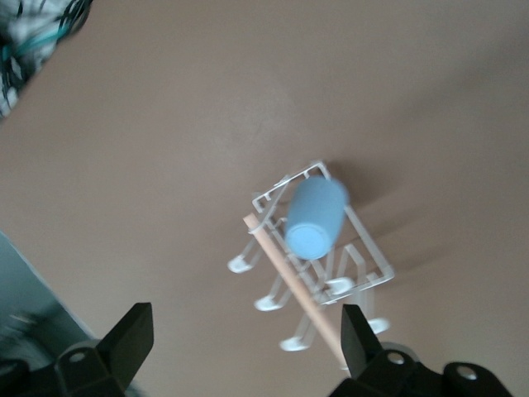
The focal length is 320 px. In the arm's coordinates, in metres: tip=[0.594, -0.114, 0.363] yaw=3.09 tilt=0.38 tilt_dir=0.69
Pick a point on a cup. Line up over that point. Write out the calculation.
Cup: at (314, 216)
Spot straight below the gripper: (326, 165)
Gap right in the image ≈ 0.004 m
Gap up in the image ≈ -0.026 m
Image right, in the arm's axes = (cos(yaw), sin(yaw)) = (cos(3.09), sin(3.09)) = (-0.999, 0.052)
Image up, in the arm's axes = (-sin(yaw), cos(yaw)) = (-0.052, -0.999)
Move = gap right × image right + gap up × image up = 0.004 × (-0.999, 0.052) + (-0.026) × (-0.052, -0.999) = (-0.003, 0.026) m
Target = tip + move = (0.594, -0.114) + (-0.003, 0.026) = (0.591, -0.088) m
Length of the move = √((-0.003)² + 0.026²) = 0.026 m
Lined up already (within 0.02 m)? 0.026 ≥ 0.02, so no
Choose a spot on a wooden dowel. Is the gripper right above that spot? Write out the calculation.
Wooden dowel: at (297, 289)
Spot straight below the gripper: (326, 165)
Gap right in the image ≈ -0.009 m
Gap up in the image ≈ -0.111 m
Image right, in the arm's axes = (cos(yaw), sin(yaw)) = (cos(3.09), sin(3.09)) = (-0.999, 0.052)
Image up, in the arm's axes = (-sin(yaw), cos(yaw)) = (-0.052, -0.999)
Move = gap right × image right + gap up × image up = -0.009 × (-0.999, 0.052) + (-0.111) × (-0.052, -0.999) = (0.015, 0.110) m
Target = tip + move = (0.594, -0.114) + (0.015, 0.110) = (0.609, -0.004) m
Length of the move = √(0.015² + 0.110²) = 0.111 m
Lined up (within 0.02 m)? 0.111 ≥ 0.02, so no
